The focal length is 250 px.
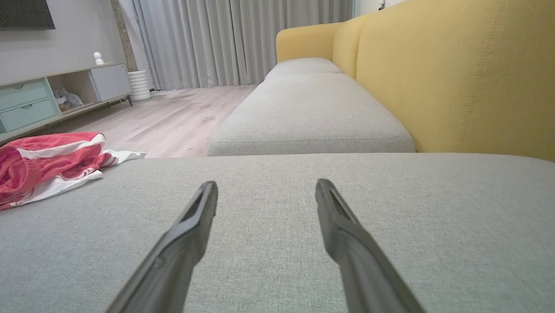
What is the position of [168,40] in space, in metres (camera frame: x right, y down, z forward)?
(-1.558, -1.667, 3.532)

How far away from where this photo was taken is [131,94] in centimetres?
298.4

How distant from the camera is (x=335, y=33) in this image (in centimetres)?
251.8

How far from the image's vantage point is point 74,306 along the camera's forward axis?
0.638ft

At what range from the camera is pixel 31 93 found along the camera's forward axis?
173.1 cm

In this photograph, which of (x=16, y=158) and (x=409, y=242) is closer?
(x=409, y=242)

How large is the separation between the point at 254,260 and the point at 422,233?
0.551ft

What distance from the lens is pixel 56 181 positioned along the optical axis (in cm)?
37.7

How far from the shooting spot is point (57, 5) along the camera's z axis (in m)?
2.250

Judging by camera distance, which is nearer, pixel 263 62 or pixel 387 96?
pixel 387 96

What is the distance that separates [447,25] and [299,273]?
65.0 centimetres

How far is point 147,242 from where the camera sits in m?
0.257

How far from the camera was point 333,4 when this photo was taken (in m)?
3.229

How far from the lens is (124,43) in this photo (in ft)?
9.687

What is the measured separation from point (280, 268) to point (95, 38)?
3.548m

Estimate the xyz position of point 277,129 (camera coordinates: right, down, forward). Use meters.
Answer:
(-0.001, -0.071, 0.678)

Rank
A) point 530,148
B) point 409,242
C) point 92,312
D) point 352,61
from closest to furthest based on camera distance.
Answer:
1. point 92,312
2. point 409,242
3. point 530,148
4. point 352,61

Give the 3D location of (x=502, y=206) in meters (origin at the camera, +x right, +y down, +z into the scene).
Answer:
(0.256, 0.057, 0.286)

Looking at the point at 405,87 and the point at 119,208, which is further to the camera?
the point at 405,87

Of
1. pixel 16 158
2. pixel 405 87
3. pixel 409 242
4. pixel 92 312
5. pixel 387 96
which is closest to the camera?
pixel 92 312

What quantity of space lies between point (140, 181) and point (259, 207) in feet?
0.716

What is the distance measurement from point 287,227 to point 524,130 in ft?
1.852

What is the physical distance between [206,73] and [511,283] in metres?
3.928
